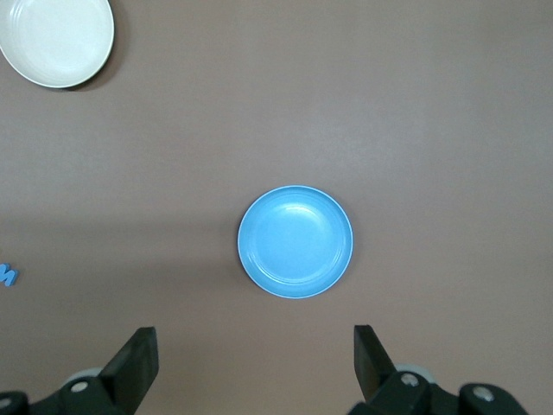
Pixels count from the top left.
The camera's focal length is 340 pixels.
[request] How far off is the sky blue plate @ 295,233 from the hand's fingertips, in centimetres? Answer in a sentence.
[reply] From the fingertips, the distance to the sky blue plate @ 295,233 comes to 42.8 cm.
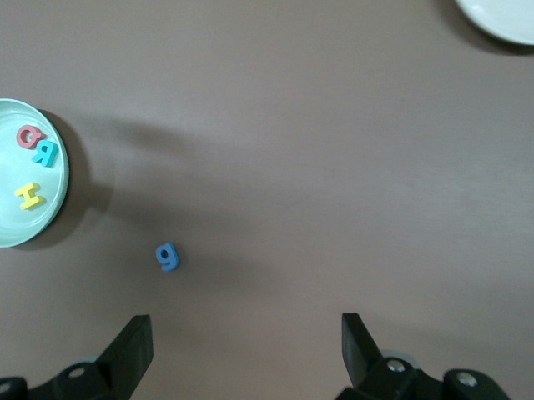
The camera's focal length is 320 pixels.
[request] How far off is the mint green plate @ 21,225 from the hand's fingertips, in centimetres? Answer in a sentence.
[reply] From the fingertips, the distance to the mint green plate @ 21,225 comes to 42.2 cm.
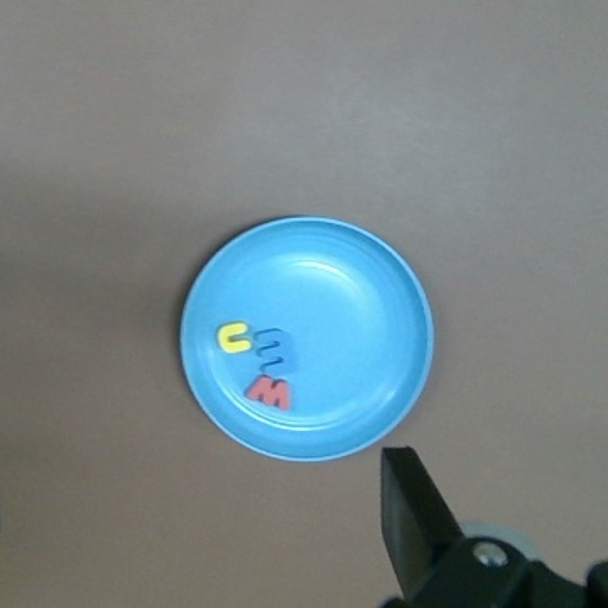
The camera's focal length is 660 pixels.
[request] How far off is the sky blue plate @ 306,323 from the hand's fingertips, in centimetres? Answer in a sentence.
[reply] From the fingertips, the distance to the sky blue plate @ 306,323 comes to 37.6 cm.
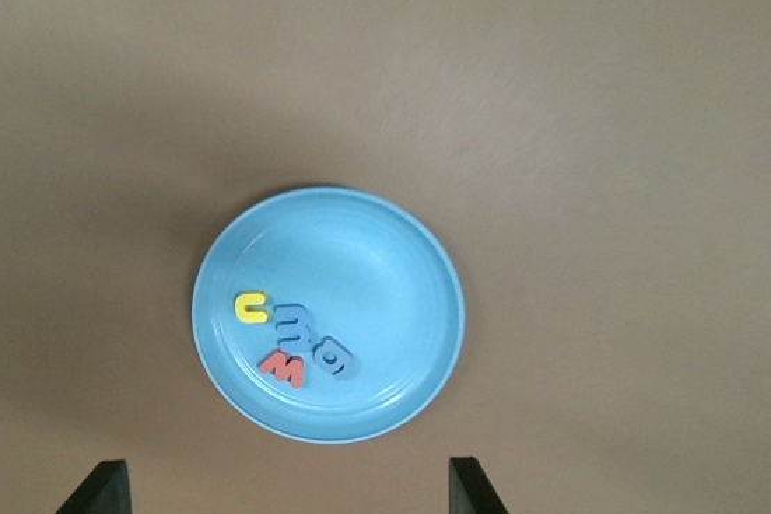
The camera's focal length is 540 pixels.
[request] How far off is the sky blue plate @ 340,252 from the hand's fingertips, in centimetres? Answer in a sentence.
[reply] From the fingertips, the distance to the sky blue plate @ 340,252 comes to 24.6 cm.
